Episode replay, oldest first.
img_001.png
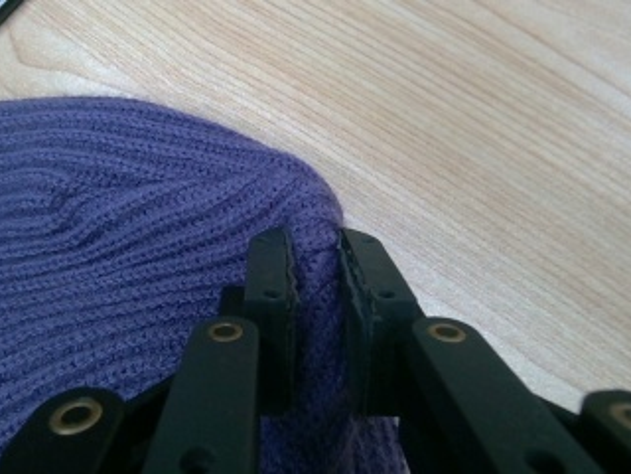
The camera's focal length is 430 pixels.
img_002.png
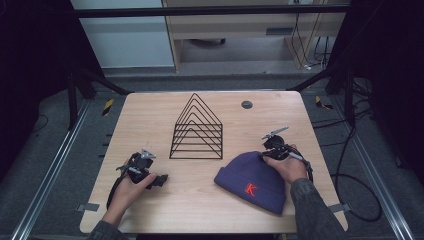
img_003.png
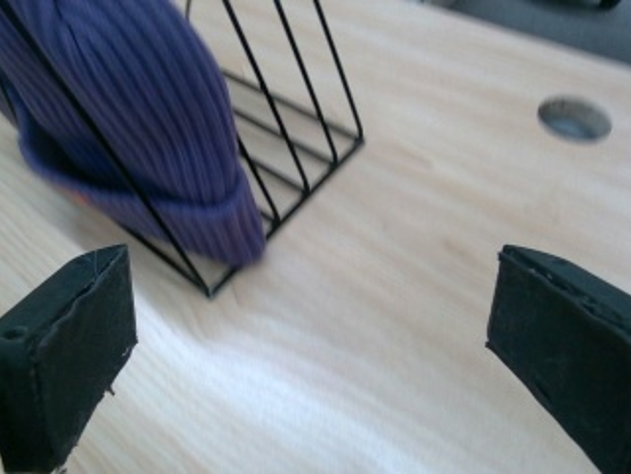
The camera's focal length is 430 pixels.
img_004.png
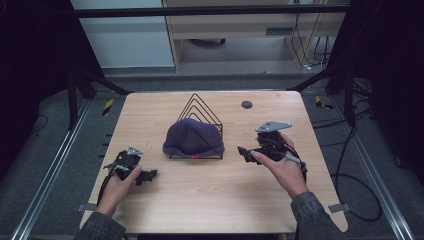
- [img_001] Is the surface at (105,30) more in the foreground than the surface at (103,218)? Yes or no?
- no
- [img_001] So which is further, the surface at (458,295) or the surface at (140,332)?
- the surface at (458,295)
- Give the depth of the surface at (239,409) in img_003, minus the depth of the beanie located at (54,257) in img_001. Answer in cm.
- 10.2 centimetres
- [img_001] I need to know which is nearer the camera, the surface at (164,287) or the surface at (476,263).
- the surface at (164,287)
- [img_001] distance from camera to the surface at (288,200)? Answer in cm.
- 10.6 centimetres
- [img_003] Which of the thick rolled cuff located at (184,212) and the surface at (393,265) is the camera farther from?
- the surface at (393,265)
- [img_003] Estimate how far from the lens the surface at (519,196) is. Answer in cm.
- 28.3 centimetres
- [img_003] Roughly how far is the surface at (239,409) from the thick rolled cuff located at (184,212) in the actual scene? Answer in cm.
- 10.0 centimetres
